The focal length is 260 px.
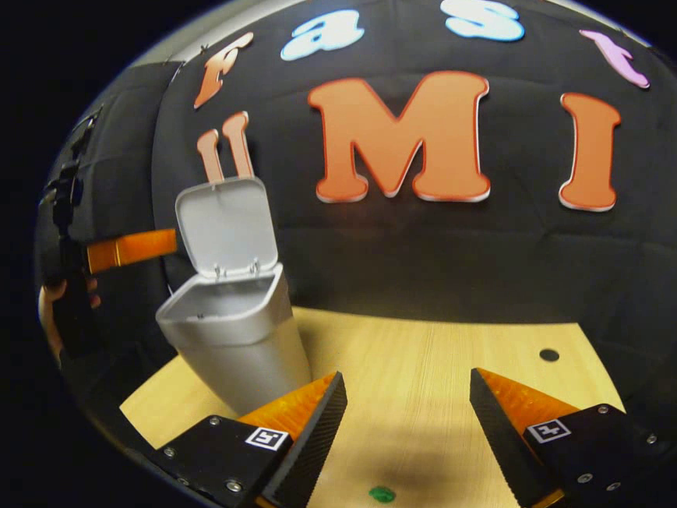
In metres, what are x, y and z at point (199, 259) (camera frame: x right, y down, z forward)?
(-0.321, 0.007, 0.505)

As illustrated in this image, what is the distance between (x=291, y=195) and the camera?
0.64m

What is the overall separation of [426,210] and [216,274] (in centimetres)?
50.3

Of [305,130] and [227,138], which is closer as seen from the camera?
[305,130]

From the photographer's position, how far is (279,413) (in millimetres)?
97

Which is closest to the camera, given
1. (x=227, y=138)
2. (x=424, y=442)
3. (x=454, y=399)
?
(x=424, y=442)

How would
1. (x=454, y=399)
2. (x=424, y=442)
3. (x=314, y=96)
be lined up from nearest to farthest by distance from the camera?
(x=424, y=442) → (x=454, y=399) → (x=314, y=96)

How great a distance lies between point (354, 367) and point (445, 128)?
66.6 cm

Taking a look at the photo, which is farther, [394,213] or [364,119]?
[394,213]

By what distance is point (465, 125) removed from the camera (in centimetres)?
41.1

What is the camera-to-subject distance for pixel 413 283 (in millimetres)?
654

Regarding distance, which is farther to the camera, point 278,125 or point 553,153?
point 278,125

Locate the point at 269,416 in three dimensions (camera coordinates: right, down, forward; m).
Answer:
(-0.040, 0.086, 0.094)

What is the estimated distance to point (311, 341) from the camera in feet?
2.28

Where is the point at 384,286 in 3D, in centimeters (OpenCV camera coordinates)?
(12.8, 10.3, 69.1)

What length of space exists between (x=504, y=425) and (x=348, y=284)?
2.191 feet

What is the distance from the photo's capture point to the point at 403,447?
0.32 metres

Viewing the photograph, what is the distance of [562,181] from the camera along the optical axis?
1.216ft

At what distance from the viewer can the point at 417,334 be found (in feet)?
2.18

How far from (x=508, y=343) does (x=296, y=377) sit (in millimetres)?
573

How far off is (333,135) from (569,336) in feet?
3.09

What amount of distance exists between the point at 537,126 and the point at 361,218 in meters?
0.49

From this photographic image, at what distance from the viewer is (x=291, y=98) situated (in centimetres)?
51.7
